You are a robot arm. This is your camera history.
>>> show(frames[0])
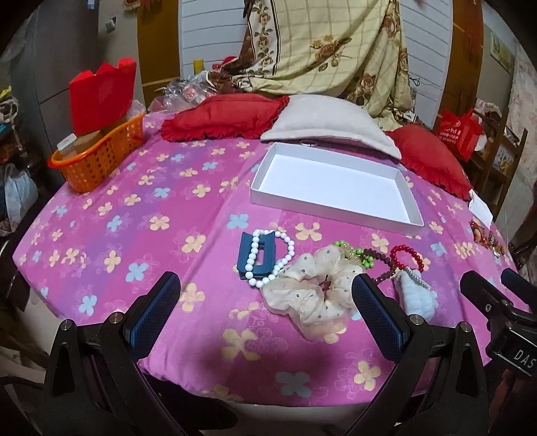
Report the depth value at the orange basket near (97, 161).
0.368 meters.
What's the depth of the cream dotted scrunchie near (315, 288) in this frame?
0.228 meters.
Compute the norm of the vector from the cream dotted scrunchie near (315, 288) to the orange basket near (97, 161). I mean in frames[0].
0.539 meters.
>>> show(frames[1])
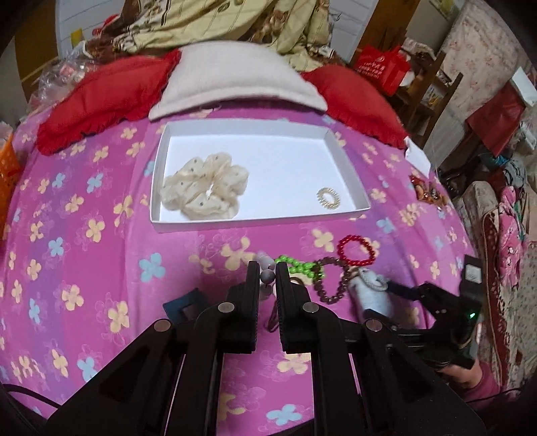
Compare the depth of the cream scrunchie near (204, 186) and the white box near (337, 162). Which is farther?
The white box.
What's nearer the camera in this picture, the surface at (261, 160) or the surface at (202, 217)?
The surface at (202, 217).
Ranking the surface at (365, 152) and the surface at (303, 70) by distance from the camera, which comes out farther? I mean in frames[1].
The surface at (303, 70).
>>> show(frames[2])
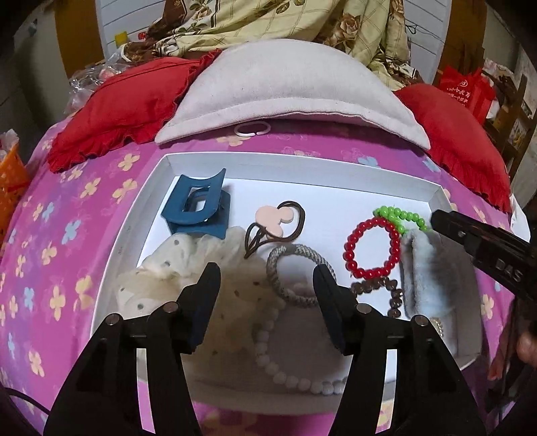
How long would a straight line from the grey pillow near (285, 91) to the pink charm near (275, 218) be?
0.171 meters.
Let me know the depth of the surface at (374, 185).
0.208 meters.
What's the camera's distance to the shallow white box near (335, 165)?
0.199 meters.
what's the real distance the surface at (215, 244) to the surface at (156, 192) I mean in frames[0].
0.204 meters.
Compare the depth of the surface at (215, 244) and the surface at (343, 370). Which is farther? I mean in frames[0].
The surface at (215, 244).
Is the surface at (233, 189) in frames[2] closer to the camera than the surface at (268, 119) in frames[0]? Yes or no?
Yes.
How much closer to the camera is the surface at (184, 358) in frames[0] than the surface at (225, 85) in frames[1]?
0.184 meters.
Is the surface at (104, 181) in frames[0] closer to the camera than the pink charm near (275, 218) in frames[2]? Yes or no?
No.
